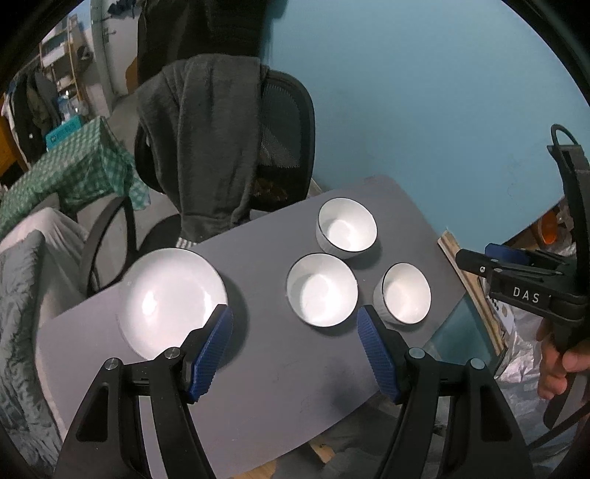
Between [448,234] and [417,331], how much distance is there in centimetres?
23.8

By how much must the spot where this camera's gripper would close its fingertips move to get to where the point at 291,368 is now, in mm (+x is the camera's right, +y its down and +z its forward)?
(-4, 144, 172)

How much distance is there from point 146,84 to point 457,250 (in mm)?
775

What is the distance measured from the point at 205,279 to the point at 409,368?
29.5cm

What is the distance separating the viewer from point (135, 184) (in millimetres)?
1109

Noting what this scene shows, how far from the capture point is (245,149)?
1.446 feet

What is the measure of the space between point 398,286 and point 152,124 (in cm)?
58.7

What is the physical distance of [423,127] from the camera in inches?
15.16

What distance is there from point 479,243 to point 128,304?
2.219 ft

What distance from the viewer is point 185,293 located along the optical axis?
1.001 feet

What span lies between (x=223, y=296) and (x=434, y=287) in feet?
1.366

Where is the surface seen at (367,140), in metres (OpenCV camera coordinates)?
(0.199, -0.295, 0.547)

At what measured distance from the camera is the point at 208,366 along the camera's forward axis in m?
0.075

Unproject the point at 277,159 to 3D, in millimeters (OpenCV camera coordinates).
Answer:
(-36, -195, 468)

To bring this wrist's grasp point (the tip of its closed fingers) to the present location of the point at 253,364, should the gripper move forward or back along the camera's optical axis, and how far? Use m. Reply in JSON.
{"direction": "forward", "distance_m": 0.164}

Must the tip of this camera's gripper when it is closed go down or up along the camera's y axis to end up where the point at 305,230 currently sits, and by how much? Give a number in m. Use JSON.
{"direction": "up", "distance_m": 0.067}

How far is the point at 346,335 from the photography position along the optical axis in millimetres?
339

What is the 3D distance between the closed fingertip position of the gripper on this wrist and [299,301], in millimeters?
221

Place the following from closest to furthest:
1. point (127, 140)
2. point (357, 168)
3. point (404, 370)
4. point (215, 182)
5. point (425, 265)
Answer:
point (404, 370)
point (425, 265)
point (215, 182)
point (357, 168)
point (127, 140)

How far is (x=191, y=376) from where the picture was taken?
0.208ft

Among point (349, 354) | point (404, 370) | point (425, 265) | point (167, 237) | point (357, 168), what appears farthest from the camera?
point (357, 168)

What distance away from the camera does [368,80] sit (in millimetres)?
428

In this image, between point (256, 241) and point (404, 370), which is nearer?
point (404, 370)

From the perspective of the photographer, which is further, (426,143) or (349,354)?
(426,143)

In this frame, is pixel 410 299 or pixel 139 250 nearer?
pixel 410 299

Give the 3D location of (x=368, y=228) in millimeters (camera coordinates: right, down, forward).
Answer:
(132, -35, 388)

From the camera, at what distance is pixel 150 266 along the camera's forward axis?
11.36 inches
